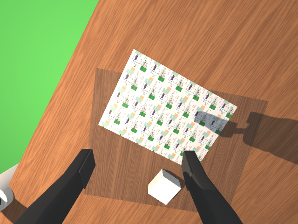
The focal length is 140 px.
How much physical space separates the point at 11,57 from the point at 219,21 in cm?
150.5

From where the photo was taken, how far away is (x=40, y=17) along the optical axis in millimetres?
1042

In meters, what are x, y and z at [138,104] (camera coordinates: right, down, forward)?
(-0.028, -0.020, 0.351)

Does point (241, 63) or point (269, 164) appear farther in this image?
point (269, 164)

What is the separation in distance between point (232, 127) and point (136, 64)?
0.296 m

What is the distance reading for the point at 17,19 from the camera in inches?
41.13

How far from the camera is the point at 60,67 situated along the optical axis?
43.94 inches

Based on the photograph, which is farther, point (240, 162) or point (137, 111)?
point (240, 162)

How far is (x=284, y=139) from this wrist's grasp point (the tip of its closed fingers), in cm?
44.4

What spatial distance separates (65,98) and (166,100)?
25.6 cm

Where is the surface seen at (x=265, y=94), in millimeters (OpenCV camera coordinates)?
(294, -44, 347)

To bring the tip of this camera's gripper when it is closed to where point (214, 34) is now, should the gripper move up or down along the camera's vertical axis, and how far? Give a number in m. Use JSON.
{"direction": "up", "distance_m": 0.226}

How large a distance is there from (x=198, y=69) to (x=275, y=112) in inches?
9.21

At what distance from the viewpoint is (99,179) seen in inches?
15.63

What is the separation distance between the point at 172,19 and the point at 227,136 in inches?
12.72

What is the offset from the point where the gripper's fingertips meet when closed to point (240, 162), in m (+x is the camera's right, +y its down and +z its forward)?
(0.265, 0.095, 0.246)

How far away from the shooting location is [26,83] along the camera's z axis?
1143 mm

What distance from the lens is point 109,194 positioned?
40.8cm

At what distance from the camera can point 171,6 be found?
12.07 inches

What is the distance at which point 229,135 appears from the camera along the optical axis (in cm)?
36.8

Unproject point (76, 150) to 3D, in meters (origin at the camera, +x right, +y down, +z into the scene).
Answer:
(-0.200, 0.106, 0.380)

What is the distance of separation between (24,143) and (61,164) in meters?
1.252

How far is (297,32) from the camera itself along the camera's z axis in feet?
1.040
